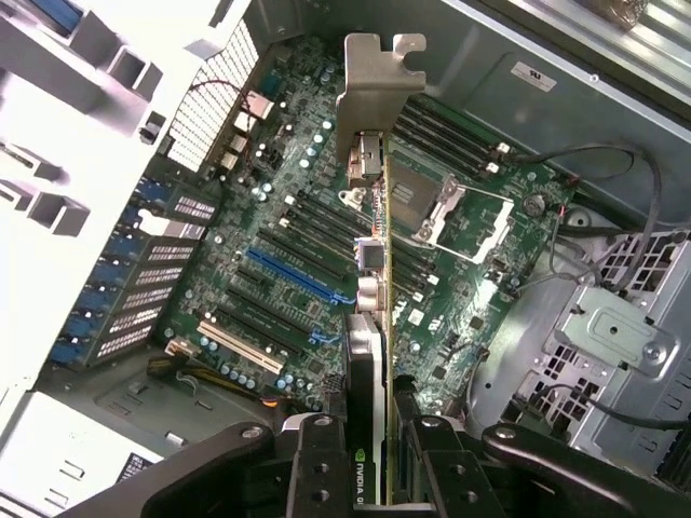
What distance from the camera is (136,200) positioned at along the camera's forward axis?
27.3cm

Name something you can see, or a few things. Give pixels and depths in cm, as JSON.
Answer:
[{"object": "motherboard", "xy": [270, 248], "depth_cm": 39.9}]

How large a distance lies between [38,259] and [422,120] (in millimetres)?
398

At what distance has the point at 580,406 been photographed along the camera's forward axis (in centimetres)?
34.2

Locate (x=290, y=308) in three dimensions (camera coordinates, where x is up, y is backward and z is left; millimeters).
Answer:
(-41, -401, 50)

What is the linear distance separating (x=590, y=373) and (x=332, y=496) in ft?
1.138

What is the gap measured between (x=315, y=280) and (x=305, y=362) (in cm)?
7.8

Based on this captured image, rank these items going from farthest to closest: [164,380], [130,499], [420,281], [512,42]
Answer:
[420,281], [164,380], [512,42], [130,499]

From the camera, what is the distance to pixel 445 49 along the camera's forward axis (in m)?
0.318

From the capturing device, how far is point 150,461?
0.849ft

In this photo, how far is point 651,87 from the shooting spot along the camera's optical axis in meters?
0.253

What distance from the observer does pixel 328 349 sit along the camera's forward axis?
0.401 meters

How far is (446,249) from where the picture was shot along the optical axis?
369mm

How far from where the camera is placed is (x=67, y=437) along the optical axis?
0.258 meters

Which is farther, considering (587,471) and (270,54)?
(270,54)

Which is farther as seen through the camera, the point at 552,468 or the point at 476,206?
the point at 476,206

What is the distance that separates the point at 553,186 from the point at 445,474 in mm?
381

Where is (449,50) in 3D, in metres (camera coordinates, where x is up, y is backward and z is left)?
(0.161, -0.317, -0.079)
